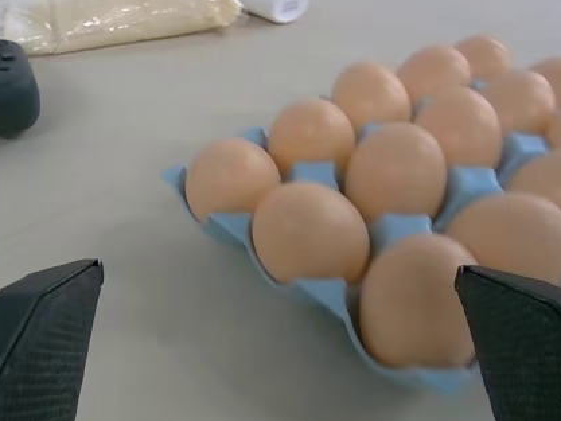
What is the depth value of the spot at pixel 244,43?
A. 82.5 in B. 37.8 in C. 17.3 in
C
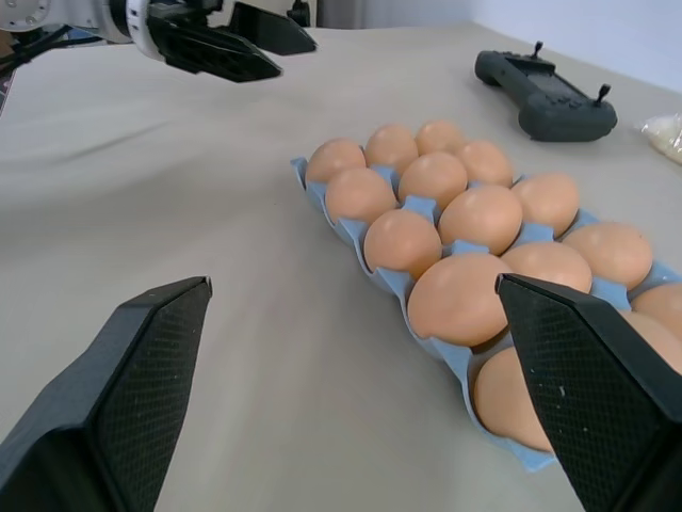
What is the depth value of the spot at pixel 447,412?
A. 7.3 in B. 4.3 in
A
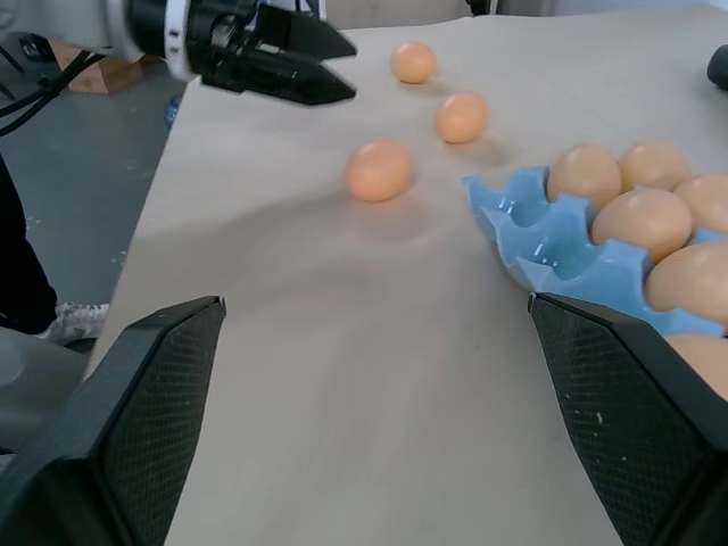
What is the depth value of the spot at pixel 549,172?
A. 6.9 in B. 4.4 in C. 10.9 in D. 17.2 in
C
